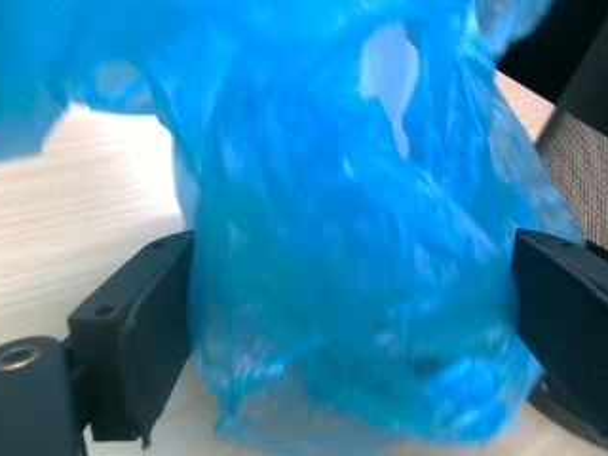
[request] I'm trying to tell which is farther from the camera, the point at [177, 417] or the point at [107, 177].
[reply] point at [107, 177]
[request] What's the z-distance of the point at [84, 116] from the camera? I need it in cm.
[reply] 38.0
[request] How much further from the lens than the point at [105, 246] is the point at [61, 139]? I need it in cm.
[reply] 7.0
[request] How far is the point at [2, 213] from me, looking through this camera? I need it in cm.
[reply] 28.3
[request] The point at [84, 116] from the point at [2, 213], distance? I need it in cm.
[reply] 13.3
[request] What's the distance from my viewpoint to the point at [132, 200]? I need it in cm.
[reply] 31.7
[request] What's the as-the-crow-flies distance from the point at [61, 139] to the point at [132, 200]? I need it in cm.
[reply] 9.6
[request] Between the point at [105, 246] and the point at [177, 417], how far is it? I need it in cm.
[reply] 12.9
